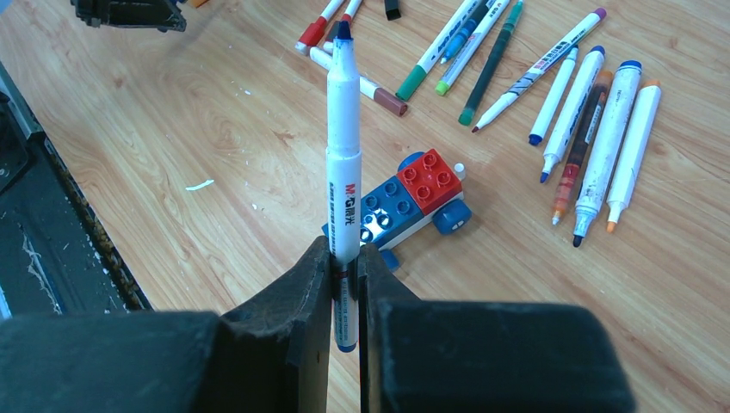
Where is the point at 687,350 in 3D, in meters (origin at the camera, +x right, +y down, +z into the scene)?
(0.193, 0.087, 0.216)

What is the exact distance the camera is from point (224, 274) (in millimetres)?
330

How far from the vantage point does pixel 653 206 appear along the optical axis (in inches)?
9.49

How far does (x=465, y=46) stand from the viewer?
30.8 centimetres

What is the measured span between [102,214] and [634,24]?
1.725ft

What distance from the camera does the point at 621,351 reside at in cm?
22.6

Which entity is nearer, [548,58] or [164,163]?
[548,58]

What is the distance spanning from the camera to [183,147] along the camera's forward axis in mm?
388

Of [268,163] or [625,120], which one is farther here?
[268,163]

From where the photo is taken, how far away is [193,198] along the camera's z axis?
0.365 m

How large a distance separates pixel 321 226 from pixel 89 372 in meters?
0.282

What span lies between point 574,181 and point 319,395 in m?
0.231

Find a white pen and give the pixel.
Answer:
[343,129]

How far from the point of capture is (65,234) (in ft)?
1.338

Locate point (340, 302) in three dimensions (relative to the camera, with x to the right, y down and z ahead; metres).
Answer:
(-0.007, 0.034, 0.128)

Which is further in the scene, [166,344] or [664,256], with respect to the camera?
[664,256]

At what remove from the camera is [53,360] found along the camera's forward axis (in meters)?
0.031

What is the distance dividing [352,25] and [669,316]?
34.2cm
